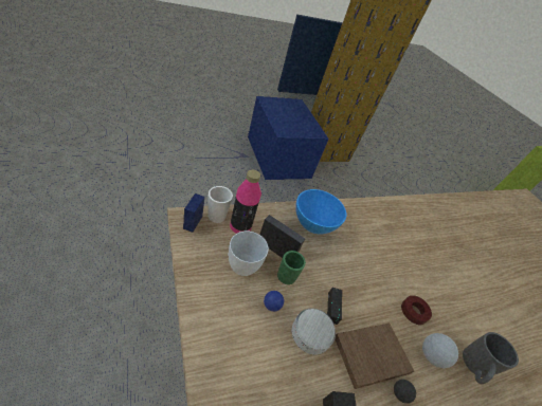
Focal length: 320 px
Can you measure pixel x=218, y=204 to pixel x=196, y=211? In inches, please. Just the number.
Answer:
2
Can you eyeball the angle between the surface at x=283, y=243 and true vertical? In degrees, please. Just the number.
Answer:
0
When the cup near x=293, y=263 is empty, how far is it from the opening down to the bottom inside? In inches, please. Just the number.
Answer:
2
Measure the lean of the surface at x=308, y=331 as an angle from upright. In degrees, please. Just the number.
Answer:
90
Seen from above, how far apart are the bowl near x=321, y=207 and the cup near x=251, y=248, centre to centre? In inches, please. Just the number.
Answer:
10
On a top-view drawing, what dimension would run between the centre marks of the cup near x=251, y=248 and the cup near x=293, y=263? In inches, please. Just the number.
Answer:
4
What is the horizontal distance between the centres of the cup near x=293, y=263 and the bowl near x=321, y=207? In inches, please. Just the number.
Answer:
8
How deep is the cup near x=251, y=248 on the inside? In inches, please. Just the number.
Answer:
3
